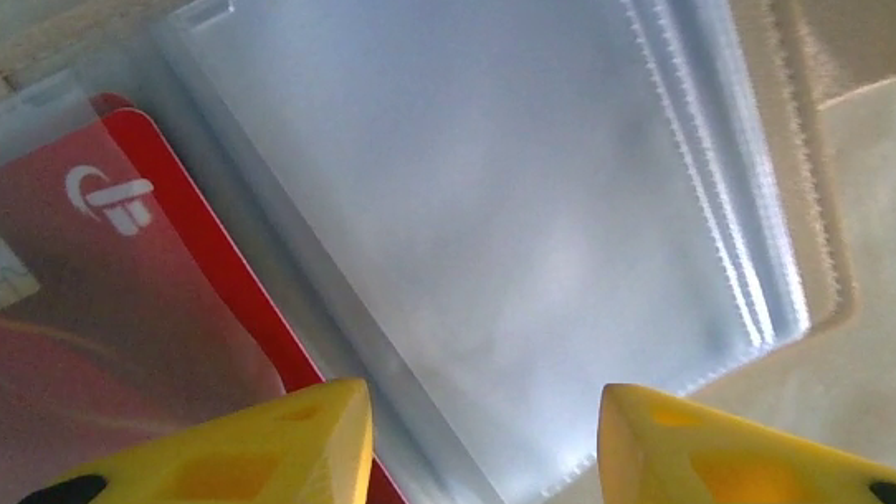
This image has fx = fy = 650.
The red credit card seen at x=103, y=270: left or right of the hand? Left
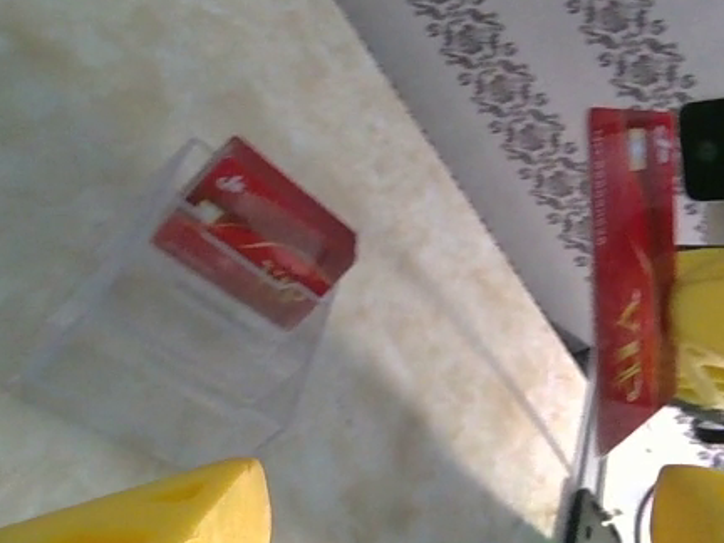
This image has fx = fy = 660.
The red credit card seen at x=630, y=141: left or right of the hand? Right
